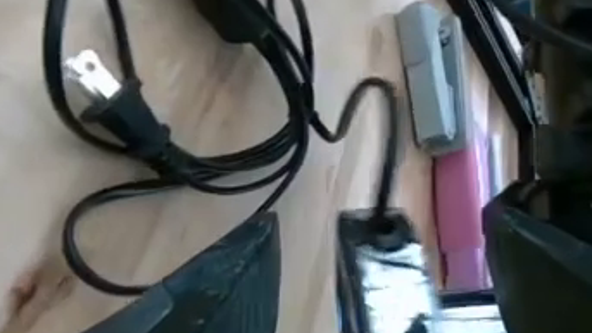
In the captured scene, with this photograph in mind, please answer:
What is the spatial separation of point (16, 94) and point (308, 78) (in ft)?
0.500

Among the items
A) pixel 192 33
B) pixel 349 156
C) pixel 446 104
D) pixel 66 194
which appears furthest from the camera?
pixel 446 104

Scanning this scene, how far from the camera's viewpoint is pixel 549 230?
3.55 inches

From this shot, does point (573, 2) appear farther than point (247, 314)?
Yes

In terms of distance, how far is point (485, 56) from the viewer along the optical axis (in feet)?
1.915

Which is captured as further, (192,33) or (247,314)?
(192,33)

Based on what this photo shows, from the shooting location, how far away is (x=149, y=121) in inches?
8.03

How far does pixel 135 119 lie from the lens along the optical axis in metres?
0.199

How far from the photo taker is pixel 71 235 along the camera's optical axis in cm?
18.4

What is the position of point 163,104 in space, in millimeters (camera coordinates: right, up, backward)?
(-53, 25, -228)

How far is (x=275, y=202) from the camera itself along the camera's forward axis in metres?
0.271

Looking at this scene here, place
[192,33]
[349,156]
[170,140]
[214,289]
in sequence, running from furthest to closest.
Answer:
[349,156] > [192,33] > [170,140] > [214,289]

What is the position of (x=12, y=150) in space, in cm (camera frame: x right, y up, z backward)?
(-8.6, 0.5, -17.5)

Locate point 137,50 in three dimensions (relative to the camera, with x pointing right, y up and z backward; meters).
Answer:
(-0.062, 0.046, -0.223)

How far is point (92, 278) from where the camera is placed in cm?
18.7

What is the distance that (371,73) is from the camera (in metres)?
0.386

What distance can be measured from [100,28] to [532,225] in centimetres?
17.4

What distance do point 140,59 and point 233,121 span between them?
0.179ft

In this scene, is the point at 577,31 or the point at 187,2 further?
the point at 187,2

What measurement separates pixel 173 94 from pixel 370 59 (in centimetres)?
19.0

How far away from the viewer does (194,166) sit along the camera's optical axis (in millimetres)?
230

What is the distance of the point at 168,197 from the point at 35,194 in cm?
5.2

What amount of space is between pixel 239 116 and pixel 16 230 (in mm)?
116
